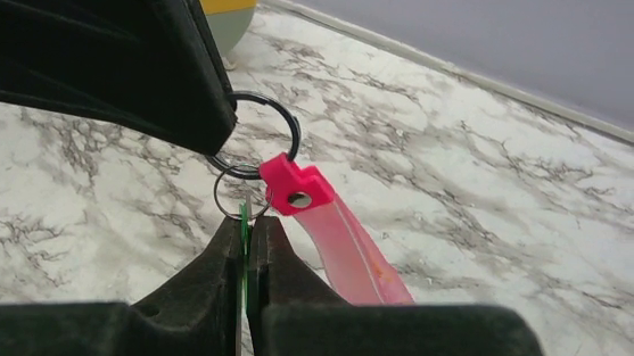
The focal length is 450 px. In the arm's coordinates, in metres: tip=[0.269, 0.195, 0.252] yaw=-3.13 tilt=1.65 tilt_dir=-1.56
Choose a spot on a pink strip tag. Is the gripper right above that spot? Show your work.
Pink strip tag: pixel (362, 274)
Where the gripper would land: (251, 223)
Offset right in the picture ≈ 0.038 m
Offset up in the picture ≈ -0.010 m
Picture right, in the arm's axes = (cos(yaw), sin(yaw)) = (cos(-3.13), sin(-3.13)) = (-1.000, -0.012)
Picture up, in the arm's axes = (-sin(yaw), cos(yaw)) = (0.012, -1.000)
Move = offset right × picture right + offset up × picture up = 0.038 × (-1.000, -0.012) + (-0.010) × (0.012, -1.000) = (-0.038, 0.010) m
Target = tip + move = (0.269, 0.195) + (-0.038, 0.010) = (0.231, 0.205) m
Length of the move = √((-0.038)² + 0.010²) = 0.039 m
Lined up (within 0.02 m)? 0.039 ≥ 0.02, so no
